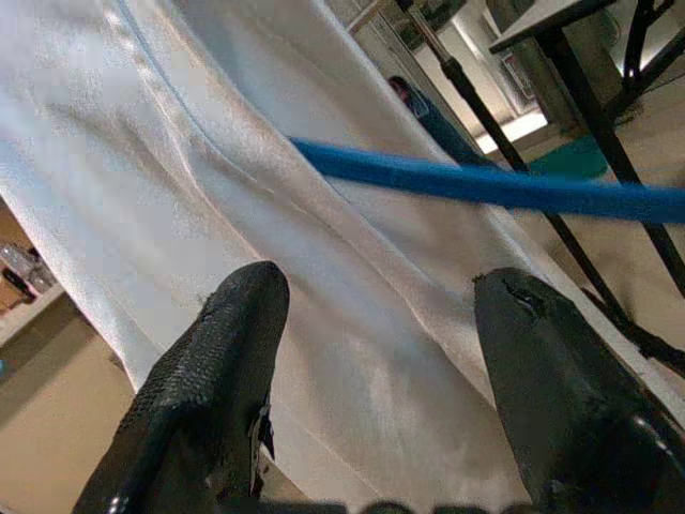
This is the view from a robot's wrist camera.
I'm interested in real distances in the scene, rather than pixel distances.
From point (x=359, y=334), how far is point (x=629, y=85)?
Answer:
About 86.9 centimetres.
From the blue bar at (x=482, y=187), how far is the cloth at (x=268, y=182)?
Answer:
About 5.3 centimetres.
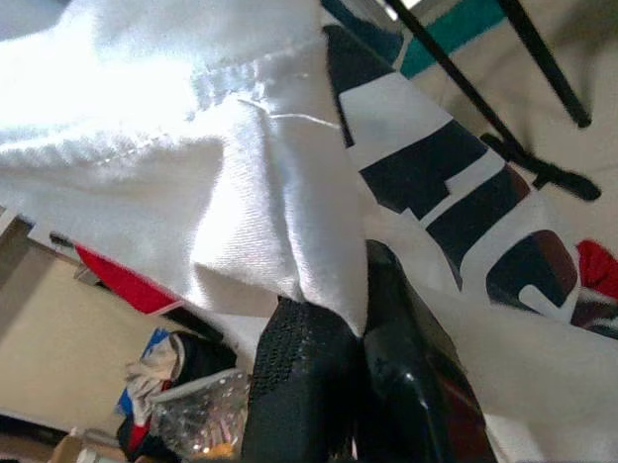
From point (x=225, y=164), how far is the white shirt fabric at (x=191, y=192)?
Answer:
About 1.2 centimetres.
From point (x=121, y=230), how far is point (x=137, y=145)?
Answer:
About 2.2 centimetres.
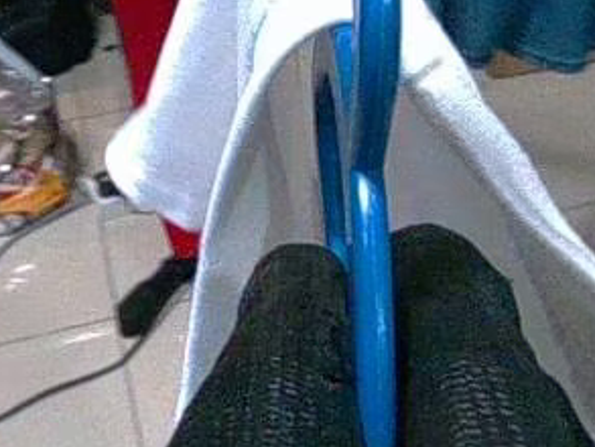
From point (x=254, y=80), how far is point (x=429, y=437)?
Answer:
About 5.8 centimetres.
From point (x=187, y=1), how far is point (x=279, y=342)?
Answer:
About 20.6 centimetres.
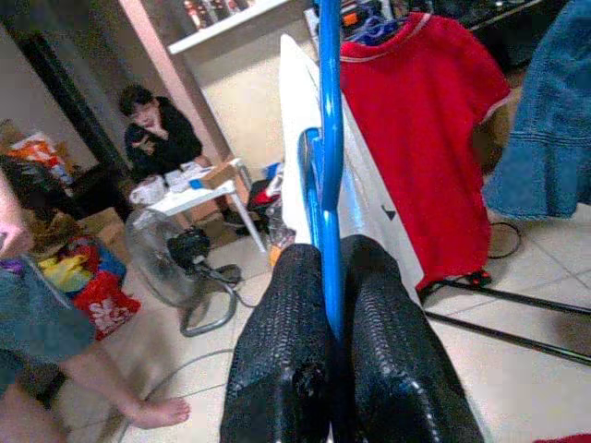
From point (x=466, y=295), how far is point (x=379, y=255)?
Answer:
About 108.6 centimetres.
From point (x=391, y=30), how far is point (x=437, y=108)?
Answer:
About 19.8 centimetres.
